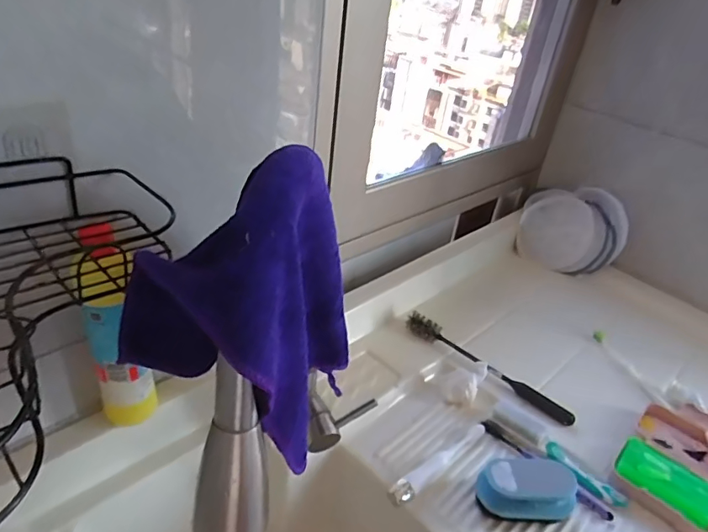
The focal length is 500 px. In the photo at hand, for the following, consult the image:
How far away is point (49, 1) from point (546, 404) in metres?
0.73

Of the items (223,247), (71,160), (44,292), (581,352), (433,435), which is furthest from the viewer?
(581,352)

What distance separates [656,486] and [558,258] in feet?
1.71

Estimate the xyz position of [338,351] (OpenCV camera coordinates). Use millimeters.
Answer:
(-15, 80, 468)

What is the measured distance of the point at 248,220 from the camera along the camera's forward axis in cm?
28.7

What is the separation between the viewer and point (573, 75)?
114.6 centimetres

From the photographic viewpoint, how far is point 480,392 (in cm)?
75.3

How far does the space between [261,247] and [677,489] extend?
0.61 meters

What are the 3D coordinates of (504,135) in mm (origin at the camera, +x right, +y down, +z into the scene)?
(411, -356, 1366)

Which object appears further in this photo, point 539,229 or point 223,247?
point 539,229

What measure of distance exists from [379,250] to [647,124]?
2.391ft

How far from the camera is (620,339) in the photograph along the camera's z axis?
0.86 m

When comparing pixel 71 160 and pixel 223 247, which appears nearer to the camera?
pixel 223 247

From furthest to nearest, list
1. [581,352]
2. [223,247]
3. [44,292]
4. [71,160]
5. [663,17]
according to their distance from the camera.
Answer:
1. [663,17]
2. [581,352]
3. [71,160]
4. [44,292]
5. [223,247]

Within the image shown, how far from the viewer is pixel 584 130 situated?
1.05m

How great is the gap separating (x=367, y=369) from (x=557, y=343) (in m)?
0.33

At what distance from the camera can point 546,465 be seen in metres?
0.60

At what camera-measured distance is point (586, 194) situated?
102.3 centimetres

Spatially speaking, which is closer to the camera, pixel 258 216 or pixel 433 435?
pixel 258 216

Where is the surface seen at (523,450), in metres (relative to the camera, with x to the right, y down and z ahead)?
(0.224, 0.244, 0.660)

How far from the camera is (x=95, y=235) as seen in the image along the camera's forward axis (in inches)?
17.20

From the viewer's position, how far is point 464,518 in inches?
23.36

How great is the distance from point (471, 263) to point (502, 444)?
0.40m
